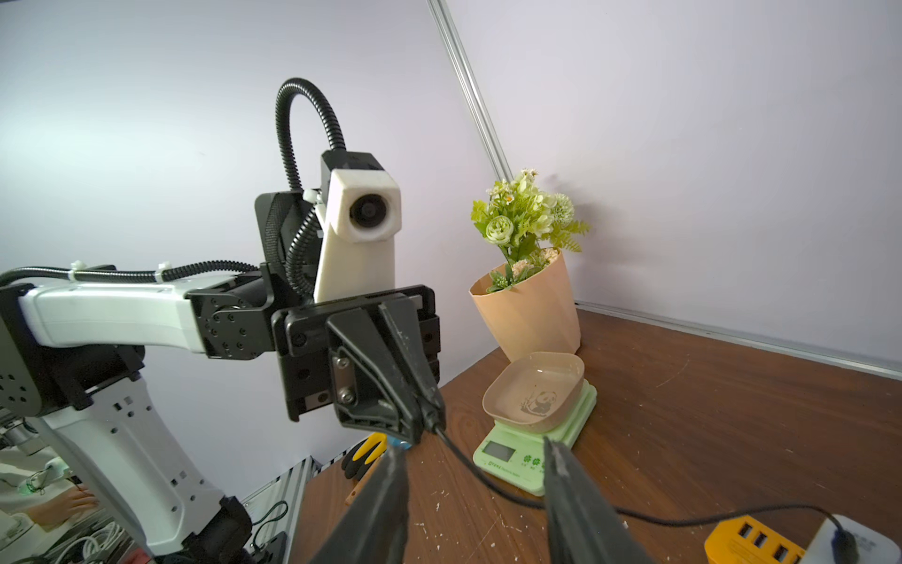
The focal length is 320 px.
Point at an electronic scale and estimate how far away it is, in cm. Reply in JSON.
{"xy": [509, 455], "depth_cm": 43.7}
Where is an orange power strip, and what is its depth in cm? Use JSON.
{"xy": [740, 541], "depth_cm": 24.2}
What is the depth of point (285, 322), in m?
0.18
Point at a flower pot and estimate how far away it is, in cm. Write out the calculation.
Pixel: (531, 320)
Opposite edges: (485, 323), (573, 301)
Span in pixels = sqrt((573 - 485)**2 + (323 - 301)**2) = 91 px
True span ~ 16.8 cm
Distance = focal length * true span / span in pixels = 320 * 16.8 / 91 = 59.1 cm
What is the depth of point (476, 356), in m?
0.82
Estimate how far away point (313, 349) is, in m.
0.18
